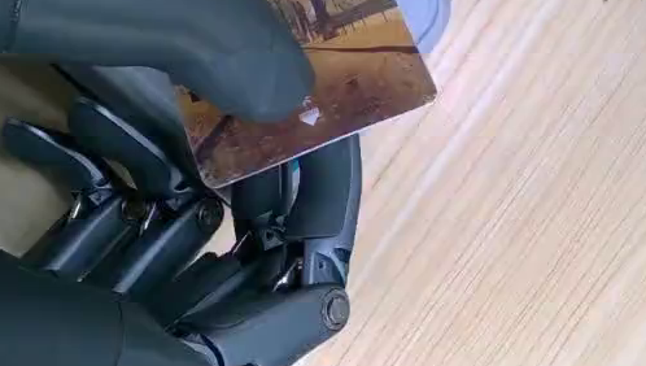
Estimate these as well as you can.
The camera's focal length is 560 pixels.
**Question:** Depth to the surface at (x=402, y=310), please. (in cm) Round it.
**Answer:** around 21 cm

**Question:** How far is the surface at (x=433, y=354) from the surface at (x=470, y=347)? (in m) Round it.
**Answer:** around 0.02 m

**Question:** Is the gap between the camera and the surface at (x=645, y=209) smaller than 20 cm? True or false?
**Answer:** false

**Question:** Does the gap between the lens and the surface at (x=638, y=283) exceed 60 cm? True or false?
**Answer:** false

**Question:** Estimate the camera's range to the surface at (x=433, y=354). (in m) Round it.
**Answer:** around 0.23 m

